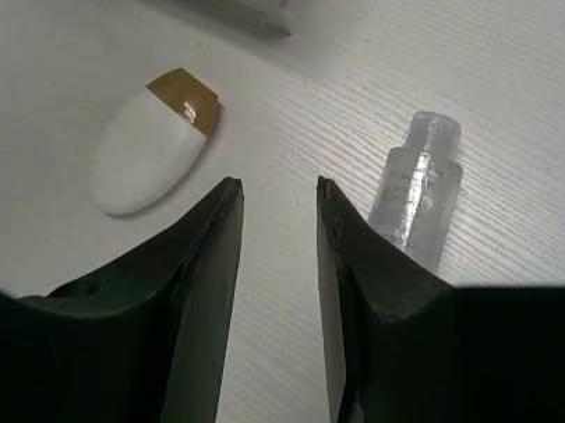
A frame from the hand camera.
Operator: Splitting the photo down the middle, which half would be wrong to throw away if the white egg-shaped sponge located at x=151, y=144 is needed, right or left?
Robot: left
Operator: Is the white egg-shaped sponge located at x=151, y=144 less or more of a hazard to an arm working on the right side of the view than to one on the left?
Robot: less
